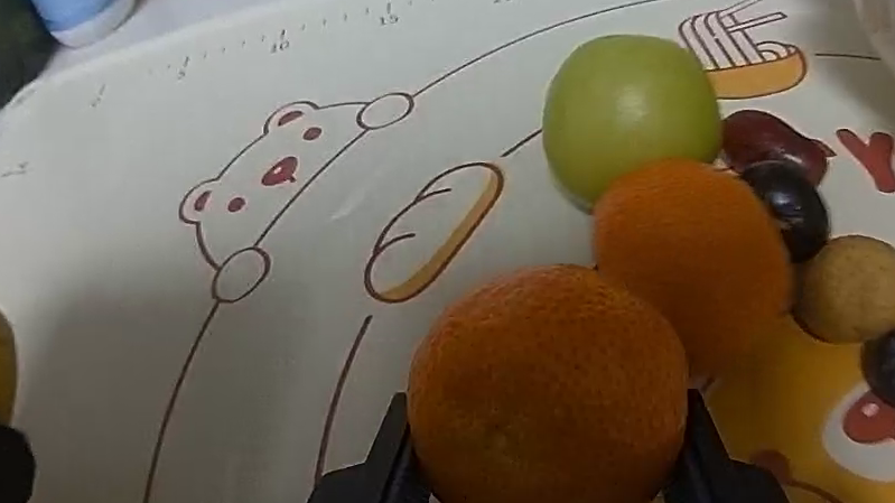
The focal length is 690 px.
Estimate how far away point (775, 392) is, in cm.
15.4
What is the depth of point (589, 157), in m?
0.164
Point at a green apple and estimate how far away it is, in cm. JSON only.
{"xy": [631, 101], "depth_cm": 16.2}
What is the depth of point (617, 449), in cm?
9.2
